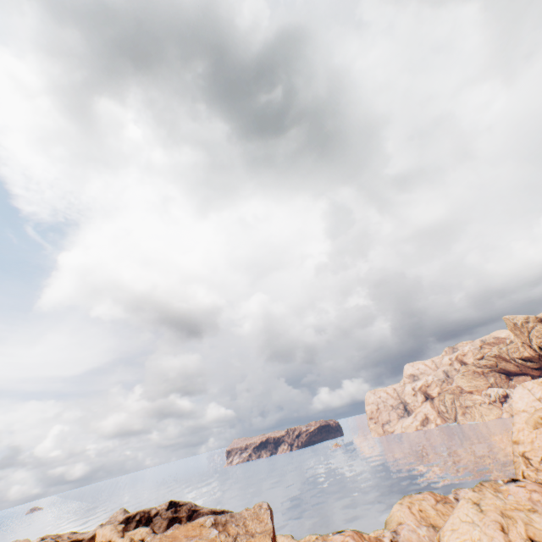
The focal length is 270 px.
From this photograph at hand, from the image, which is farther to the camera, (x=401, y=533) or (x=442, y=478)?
(x=442, y=478)

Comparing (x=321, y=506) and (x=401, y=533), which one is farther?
(x=321, y=506)

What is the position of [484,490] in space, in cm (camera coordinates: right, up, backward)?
(1758, -1807, -2228)

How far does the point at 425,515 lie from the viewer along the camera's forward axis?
129 feet

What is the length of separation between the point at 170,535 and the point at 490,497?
4942cm

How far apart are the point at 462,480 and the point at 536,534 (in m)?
74.0

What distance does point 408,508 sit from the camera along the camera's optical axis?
40594 millimetres

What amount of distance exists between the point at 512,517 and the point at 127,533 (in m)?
86.6

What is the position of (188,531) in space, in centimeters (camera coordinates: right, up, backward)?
(-1403, -4423, -4603)

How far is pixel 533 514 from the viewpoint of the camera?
63.6 ft

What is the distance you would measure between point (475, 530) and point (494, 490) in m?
4.21

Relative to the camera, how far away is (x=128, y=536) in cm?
6456

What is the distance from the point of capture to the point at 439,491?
69188 mm

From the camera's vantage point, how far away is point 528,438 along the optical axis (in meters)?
62.6

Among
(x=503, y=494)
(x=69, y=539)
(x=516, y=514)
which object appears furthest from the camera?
(x=69, y=539)

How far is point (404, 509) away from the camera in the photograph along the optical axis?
133 ft

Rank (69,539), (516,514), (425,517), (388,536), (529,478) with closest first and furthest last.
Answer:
1. (516,514)
2. (388,536)
3. (425,517)
4. (529,478)
5. (69,539)

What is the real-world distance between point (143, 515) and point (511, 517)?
318ft

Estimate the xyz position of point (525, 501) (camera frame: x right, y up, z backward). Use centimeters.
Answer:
(1909, -1731, -2033)

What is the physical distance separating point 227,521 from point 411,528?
50264 millimetres

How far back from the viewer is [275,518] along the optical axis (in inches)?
3059

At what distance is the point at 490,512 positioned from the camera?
20.2 meters
